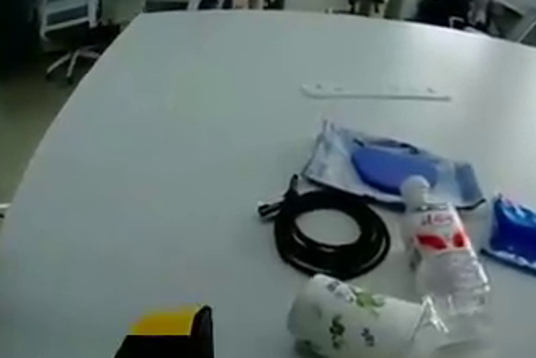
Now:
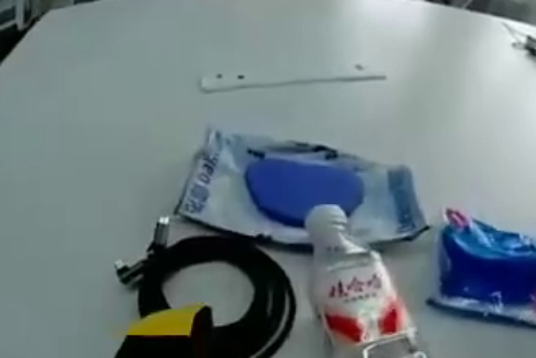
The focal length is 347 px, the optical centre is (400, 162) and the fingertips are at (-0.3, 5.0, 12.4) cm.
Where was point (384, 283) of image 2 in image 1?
[457, 221]
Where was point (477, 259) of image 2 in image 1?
[519, 226]
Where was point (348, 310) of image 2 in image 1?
[434, 233]
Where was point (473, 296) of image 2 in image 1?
[513, 252]
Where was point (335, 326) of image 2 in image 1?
[426, 242]
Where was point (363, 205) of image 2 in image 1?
[437, 186]
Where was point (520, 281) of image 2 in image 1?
out of view
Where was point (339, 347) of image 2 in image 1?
[426, 255]
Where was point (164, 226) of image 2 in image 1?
[297, 179]
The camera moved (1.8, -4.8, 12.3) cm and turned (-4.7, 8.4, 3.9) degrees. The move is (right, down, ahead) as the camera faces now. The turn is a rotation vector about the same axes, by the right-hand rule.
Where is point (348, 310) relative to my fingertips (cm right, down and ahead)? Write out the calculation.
Match in image 1: (434, 233)
Lens distortion: too large to triangulate
Depth ≈ 18.0 cm
Right of the camera ≈ -2.9 cm
Down from the camera ≈ 8.3 cm
Offset = (right, down, depth) − fingertips = (-2.9, 8.3, 18.0) − (-0.3, 5.0, 12.4) = (-2.6, 3.3, 5.6) cm
Would closing now pinch that exact spot? no
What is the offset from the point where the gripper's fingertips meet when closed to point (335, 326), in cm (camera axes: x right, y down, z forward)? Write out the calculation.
Match in image 1: (426, 242)
Lens distortion: too large to triangulate
Depth ≈ 17.6 cm
Right of the camera ≈ -3.6 cm
Down from the camera ≈ 9.1 cm
Offset = (right, down, depth) − fingertips = (-3.6, 9.1, 17.6) − (-0.3, 5.0, 12.4) = (-3.3, 4.1, 5.2) cm
Would closing now pinch that exact spot? no
